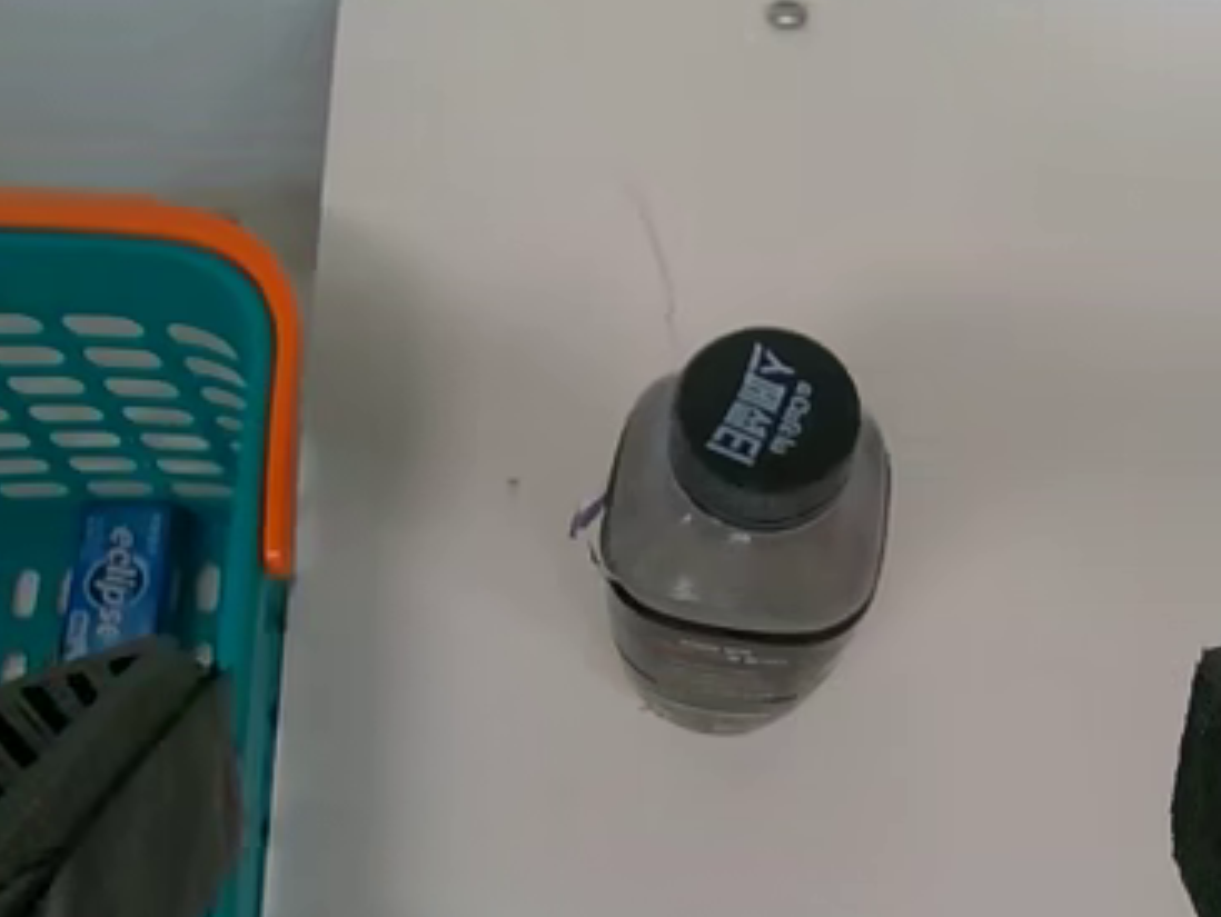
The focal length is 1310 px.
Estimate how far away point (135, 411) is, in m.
0.481
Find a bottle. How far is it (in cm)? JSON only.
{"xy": [742, 545], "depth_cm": 27.4}
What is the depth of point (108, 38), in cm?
51.9
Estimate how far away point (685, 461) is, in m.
0.264
